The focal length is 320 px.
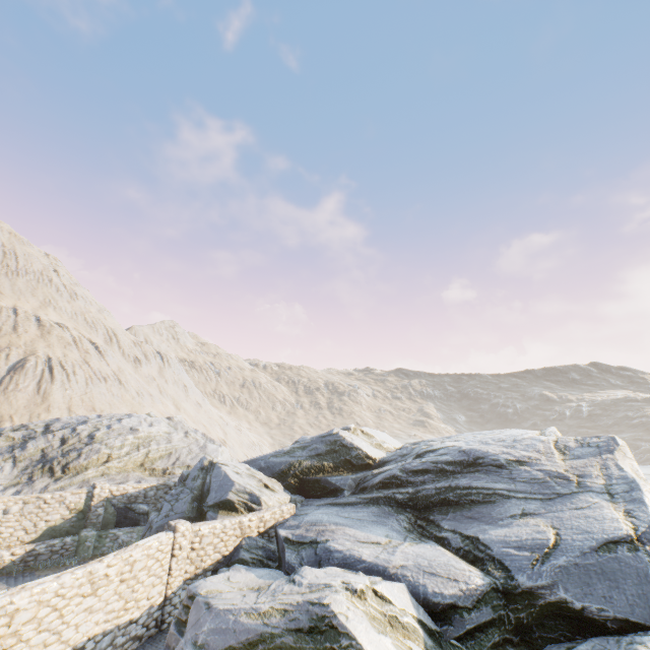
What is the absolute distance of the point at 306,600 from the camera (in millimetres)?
7488

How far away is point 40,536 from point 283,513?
474 inches

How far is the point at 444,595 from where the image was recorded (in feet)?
28.3

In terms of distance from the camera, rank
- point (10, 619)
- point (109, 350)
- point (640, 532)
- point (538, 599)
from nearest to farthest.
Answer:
1. point (10, 619)
2. point (538, 599)
3. point (640, 532)
4. point (109, 350)

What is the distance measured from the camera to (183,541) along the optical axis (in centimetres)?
1222

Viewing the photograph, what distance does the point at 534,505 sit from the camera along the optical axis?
11930 millimetres

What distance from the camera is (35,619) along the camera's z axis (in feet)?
26.4

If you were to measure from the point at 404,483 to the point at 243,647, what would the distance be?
423 inches

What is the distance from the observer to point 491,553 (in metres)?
10.1

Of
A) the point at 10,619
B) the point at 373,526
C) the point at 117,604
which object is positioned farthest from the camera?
the point at 373,526

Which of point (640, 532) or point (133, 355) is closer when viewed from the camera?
point (640, 532)

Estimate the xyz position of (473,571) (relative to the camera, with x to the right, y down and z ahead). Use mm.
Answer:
(4310, 7134, 9414)

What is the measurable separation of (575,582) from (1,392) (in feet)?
194

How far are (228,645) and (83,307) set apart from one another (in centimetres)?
9259

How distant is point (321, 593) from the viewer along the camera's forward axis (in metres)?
7.94

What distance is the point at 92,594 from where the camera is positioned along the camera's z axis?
9.36 meters

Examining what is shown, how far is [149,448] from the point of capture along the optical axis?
25516 millimetres

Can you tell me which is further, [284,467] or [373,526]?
[284,467]

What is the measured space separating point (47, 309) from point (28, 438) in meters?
56.9

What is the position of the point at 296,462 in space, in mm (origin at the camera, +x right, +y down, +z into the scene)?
(-1806, 8588, 20281)

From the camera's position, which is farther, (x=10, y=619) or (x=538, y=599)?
(x=538, y=599)

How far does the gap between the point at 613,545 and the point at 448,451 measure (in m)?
8.17

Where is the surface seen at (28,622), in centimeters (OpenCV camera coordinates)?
(-722, 725, 793)
